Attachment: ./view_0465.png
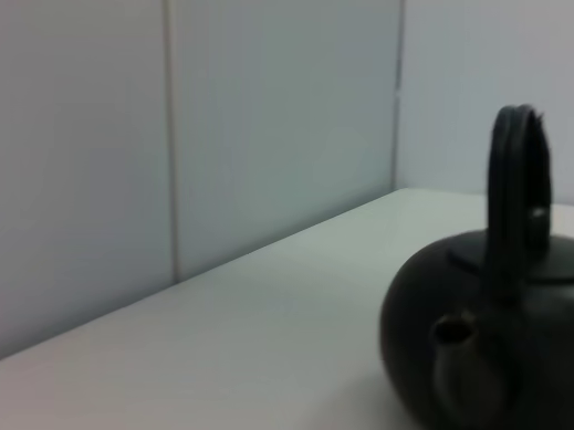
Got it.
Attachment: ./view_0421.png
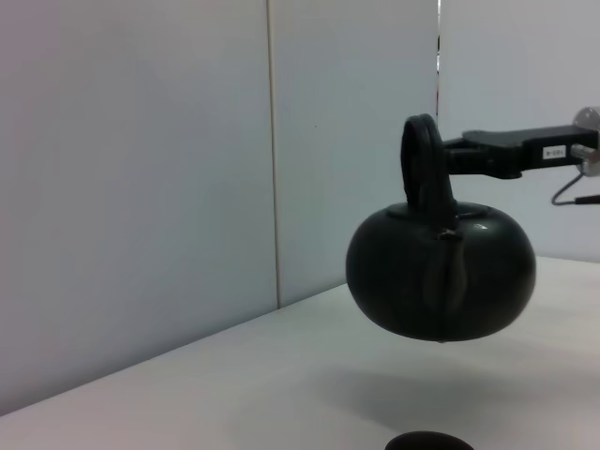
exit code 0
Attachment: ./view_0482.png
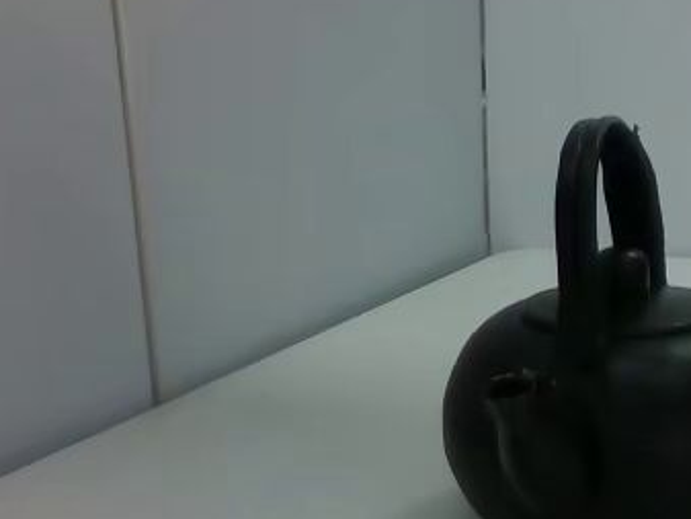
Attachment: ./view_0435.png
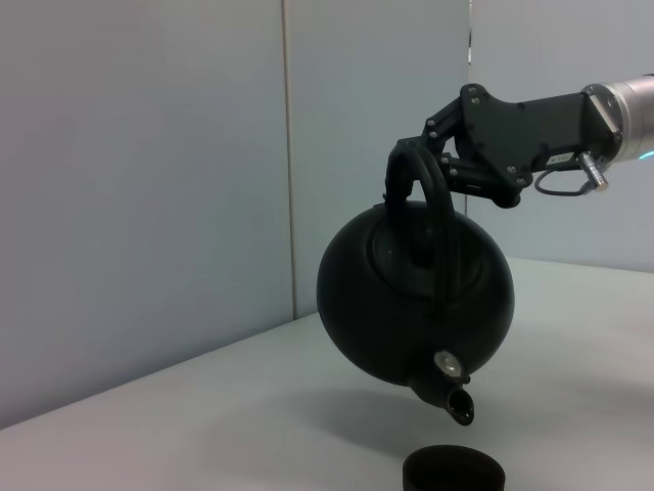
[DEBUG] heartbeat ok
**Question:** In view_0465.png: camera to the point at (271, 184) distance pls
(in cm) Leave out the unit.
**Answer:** 61

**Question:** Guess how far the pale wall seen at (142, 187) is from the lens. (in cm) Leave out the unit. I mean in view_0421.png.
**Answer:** 51

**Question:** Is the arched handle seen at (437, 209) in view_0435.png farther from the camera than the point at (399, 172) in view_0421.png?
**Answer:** No.

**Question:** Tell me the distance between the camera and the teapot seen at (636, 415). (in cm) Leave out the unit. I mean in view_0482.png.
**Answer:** 40

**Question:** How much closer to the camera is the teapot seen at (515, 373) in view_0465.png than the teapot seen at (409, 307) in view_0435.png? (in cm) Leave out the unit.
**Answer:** 7

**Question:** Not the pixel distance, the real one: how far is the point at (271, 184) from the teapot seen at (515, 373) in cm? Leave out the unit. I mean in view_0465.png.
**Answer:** 37

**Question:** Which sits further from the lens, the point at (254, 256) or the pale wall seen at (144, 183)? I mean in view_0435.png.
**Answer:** point at (254, 256)

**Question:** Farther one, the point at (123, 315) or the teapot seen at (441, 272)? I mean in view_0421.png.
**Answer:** point at (123, 315)

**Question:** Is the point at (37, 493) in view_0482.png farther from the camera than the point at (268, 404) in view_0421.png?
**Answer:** Yes.

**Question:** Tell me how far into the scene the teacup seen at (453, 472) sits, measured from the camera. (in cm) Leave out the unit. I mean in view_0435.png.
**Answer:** 34

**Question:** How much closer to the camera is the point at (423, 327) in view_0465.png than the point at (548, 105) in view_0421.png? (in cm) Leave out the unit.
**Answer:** 50

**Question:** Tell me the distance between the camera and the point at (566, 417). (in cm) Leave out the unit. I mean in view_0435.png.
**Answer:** 43

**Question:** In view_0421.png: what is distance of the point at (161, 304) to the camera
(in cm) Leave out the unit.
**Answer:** 54

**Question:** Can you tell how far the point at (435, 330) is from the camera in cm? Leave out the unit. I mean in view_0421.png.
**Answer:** 35

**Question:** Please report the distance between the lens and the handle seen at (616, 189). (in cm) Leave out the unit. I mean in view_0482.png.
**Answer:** 46

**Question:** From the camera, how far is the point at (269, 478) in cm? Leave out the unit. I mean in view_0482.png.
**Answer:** 54

